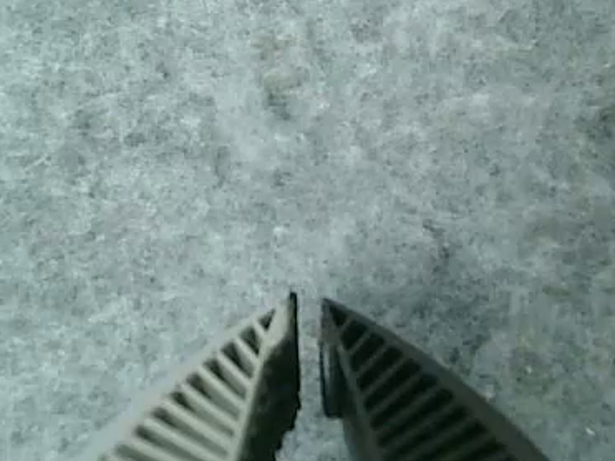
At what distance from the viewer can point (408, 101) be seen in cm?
18.5

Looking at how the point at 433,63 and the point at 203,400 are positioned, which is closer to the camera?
the point at 203,400

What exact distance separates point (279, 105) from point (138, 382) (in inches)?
2.99

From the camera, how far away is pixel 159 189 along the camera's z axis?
0.190 m

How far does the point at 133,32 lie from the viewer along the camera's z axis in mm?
197

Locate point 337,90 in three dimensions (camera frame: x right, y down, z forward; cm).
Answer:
(0.8, -3.5, 18.8)

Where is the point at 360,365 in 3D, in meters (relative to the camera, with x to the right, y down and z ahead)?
(0.009, 0.022, 0.123)

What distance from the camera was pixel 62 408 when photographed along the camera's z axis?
187mm

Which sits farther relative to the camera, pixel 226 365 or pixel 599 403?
pixel 599 403

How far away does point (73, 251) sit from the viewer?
0.627 feet

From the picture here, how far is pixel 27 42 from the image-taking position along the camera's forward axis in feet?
0.659

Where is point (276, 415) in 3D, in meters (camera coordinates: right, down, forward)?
(-0.005, 0.029, 0.118)

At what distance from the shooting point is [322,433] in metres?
0.185

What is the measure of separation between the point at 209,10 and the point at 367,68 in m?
0.043

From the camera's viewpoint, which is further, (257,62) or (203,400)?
(257,62)

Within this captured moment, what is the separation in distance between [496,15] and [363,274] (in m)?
0.073

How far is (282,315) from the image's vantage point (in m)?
0.132

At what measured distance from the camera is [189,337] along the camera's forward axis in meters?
0.184

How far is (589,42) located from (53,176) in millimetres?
137

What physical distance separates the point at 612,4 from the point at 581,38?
0.012 m

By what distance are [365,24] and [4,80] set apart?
0.306ft
